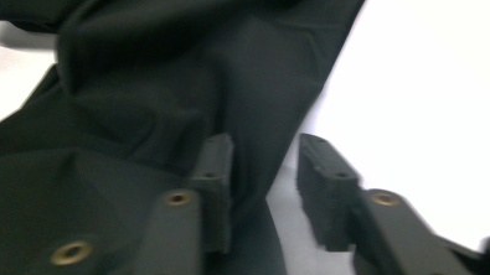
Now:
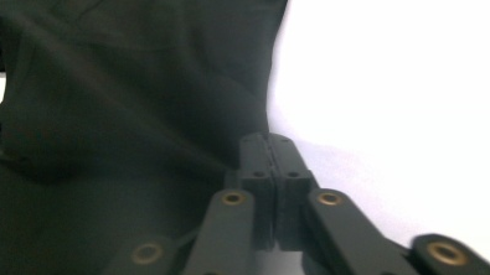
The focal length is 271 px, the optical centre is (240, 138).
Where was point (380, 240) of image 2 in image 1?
on the gripper
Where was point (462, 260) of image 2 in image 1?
on the gripper
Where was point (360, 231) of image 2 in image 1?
on the gripper
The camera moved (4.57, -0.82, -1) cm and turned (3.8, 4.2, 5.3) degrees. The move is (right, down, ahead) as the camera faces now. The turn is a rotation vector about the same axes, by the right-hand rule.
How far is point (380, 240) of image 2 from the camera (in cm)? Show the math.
Same point in image 1: it moves with the camera, so can't triangulate
Depth by eye ~ 5.4 cm
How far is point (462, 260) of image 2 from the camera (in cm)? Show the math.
Same point in image 1: it moves with the camera, so can't triangulate
Depth by eye ~ 4.9 cm
